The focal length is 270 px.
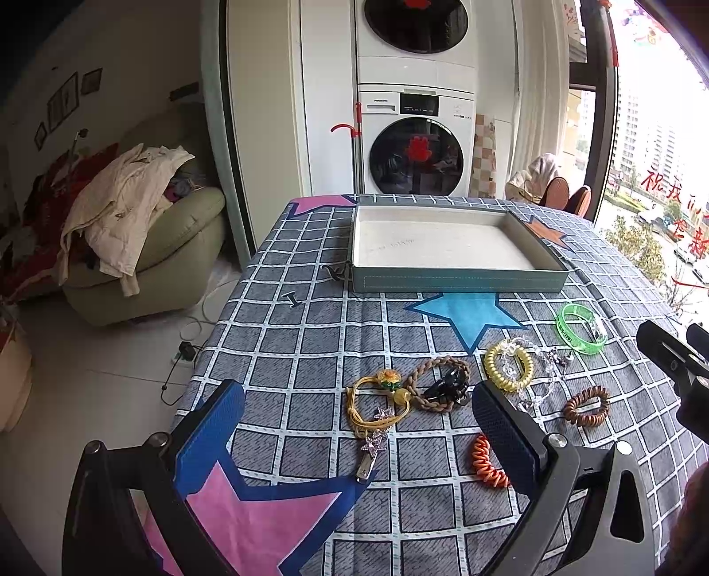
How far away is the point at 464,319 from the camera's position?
0.276 meters

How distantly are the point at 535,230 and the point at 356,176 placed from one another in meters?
0.864

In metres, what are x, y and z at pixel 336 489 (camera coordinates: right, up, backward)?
(-0.014, -0.126, -0.154)

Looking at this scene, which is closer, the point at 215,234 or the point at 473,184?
the point at 215,234

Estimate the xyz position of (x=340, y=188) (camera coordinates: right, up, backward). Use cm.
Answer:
(-9.1, 61.1, -137.0)

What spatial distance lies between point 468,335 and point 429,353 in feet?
0.162

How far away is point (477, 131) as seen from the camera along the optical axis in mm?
1163

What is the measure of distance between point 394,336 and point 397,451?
0.376ft

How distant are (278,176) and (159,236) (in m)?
0.538

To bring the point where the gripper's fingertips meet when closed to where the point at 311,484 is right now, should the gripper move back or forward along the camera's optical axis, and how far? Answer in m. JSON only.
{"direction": "forward", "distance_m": 0.026}

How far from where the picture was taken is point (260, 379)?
9.05 inches

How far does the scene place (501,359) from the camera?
23.1cm

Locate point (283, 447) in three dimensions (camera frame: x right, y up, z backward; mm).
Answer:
(-56, -109, -181)

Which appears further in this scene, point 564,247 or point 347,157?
point 347,157

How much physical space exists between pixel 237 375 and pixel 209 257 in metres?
0.912

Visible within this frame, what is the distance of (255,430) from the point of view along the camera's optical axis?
0.626 ft

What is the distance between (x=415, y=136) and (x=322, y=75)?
0.558m

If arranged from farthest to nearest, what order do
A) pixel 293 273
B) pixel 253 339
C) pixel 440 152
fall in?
1. pixel 440 152
2. pixel 293 273
3. pixel 253 339

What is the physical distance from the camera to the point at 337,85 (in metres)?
1.000

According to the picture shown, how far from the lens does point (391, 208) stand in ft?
1.487

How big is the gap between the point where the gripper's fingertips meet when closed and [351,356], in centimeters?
11.4

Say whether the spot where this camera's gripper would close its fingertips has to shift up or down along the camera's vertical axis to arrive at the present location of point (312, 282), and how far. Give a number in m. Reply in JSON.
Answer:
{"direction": "up", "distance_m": 0.061}

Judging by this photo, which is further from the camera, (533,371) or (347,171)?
(347,171)

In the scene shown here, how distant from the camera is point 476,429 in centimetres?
18.1

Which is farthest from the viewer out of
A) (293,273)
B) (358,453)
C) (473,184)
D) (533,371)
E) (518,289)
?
(473,184)

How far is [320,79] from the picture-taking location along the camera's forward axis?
38.36 inches

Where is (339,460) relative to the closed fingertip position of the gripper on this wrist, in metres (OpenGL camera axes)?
(-0.012, -0.076, -0.040)
